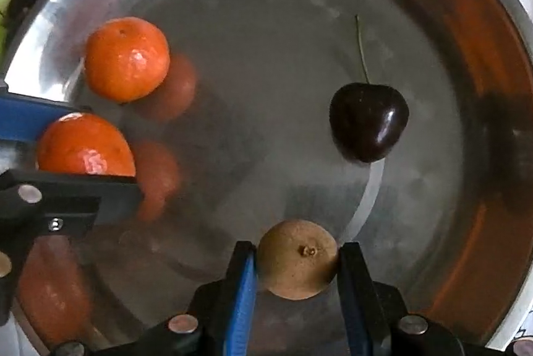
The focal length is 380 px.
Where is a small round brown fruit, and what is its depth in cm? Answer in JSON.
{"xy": [297, 259], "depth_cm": 10.7}
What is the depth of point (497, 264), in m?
0.111
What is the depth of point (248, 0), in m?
0.161
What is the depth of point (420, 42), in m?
0.144
